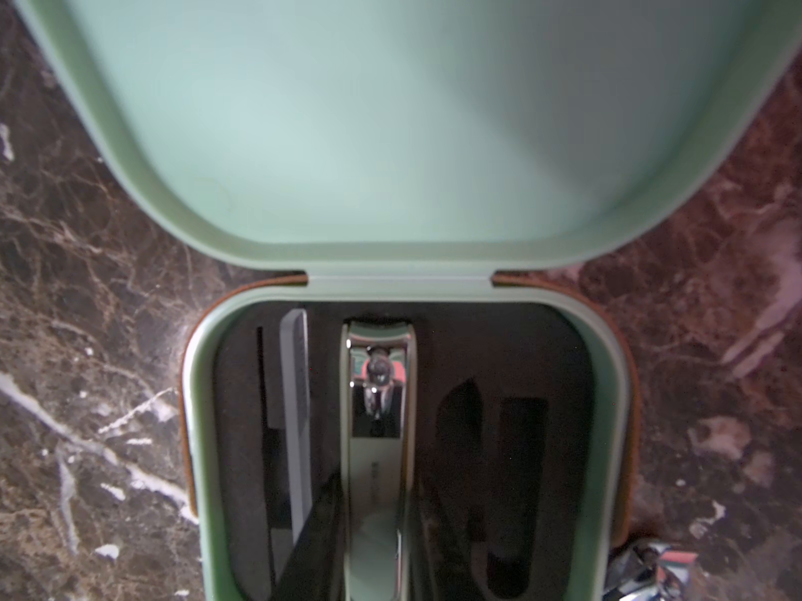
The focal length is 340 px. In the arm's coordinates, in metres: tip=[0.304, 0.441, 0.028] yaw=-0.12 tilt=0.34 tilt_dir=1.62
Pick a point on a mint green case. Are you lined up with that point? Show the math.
Mint green case: at (608, 415)
Going straight down, the gripper lands at: (373, 500)
Error right in the picture ≈ 0.062 m
Error up in the picture ≈ 0.025 m
Picture right, in the arm's axes = (cos(yaw), sin(yaw)) = (cos(-0.12), sin(-0.12)) = (0.993, -0.120)
Picture up, in the arm's axes = (-sin(yaw), cos(yaw)) = (0.120, 0.993)
Move = error right × picture right + error up × picture up = 0.062 × (0.993, -0.120) + 0.025 × (0.120, 0.993) = (0.065, 0.017) m
New position = tip + move = (0.304, 0.441) + (0.065, 0.017) = (0.369, 0.458) m
Distance to move = √(0.065² + 0.017²) = 0.067 m
Lined up (within 0.02 m)? 0.067 ≥ 0.02, so no
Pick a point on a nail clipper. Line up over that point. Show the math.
Nail clipper: at (376, 469)
Going straight down, the gripper lands at: (373, 500)
Error right in the picture ≈ 0.001 m
Error up in the picture ≈ 0.014 m
Picture right, in the arm's axes = (cos(yaw), sin(yaw)) = (cos(-0.12), sin(-0.12)) = (0.993, -0.120)
Picture up, in the arm's axes = (-sin(yaw), cos(yaw)) = (0.120, 0.993)
Move = error right × picture right + error up × picture up = 0.001 × (0.993, -0.120) + 0.014 × (0.120, 0.993) = (0.003, 0.014) m
New position = tip + move = (0.304, 0.441) + (0.003, 0.014) = (0.307, 0.455) m
Distance to move = √(0.003² + 0.014²) = 0.014 m
Lined up to begin with (within 0.02 m)? 0.014 < 0.02, so yes
